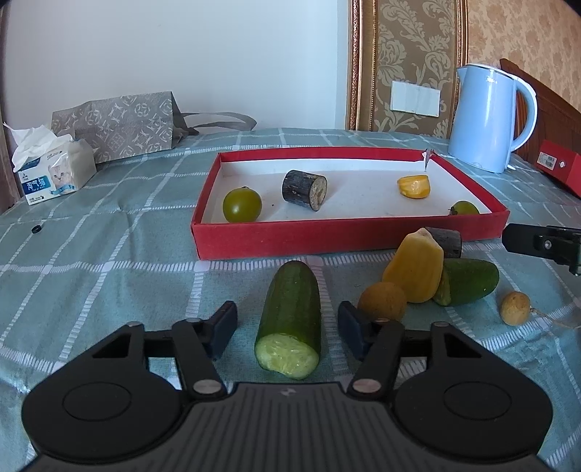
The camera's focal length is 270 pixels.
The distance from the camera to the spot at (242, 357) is 14 centimeters.
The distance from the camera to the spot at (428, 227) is 20 centimeters.
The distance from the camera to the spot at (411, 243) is 16 centimeters.
